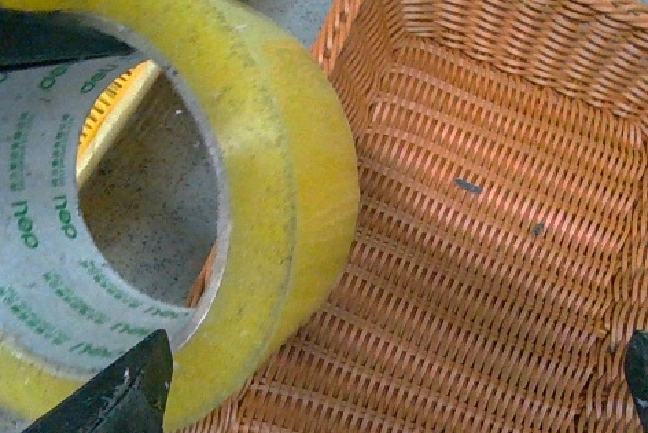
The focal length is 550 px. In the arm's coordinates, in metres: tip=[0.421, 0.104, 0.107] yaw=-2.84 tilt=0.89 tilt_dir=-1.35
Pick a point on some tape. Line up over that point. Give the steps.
Tape: at (7, 279)
Spot straight below the gripper: (315, 396)
Gap right in the image ≈ -0.091 m
Gap up in the image ≈ 0.021 m
Image right, in the arm's axes = (cos(yaw), sin(yaw)) = (cos(-2.84), sin(-2.84)) = (-0.955, -0.297)
Image up, in the arm's axes = (-sin(yaw), cos(yaw)) = (0.297, -0.955)
Move = gap right · image right + gap up · image up = -0.091 · (-0.955, -0.297) + 0.021 · (0.297, -0.955) = (0.093, 0.007) m
New position = tip + move = (0.421, 0.104) + (0.093, 0.007) = (0.514, 0.111) m
Length of the move = √(0.093² + 0.007²) = 0.093 m
Lined up before moving (within 0.02 m)? 0.093 ≥ 0.02, so no
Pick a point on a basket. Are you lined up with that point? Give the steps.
Basket: at (569, 146)
Spot straight below the gripper: (315, 396)
Gap right in the image ≈ 0.149 m
Gap up in the image ≈ 0.147 m
Image right, in the arm's axes = (cos(yaw), sin(yaw)) = (cos(-2.84), sin(-2.84)) = (-0.955, -0.297)
Image up, in the arm's axes = (-sin(yaw), cos(yaw)) = (0.297, -0.955)
Move = gap right · image right + gap up · image up = 0.149 · (-0.955, -0.297) + 0.147 · (0.297, -0.955) = (-0.099, -0.185) m
New position = tip + move = (0.421, 0.104) + (-0.099, -0.185) = (0.322, -0.081) m
Length of the move = √((-0.099)² + (-0.185)²) = 0.210 m
Lined up (within 0.02 m)? 0.210 ≥ 0.02, so no
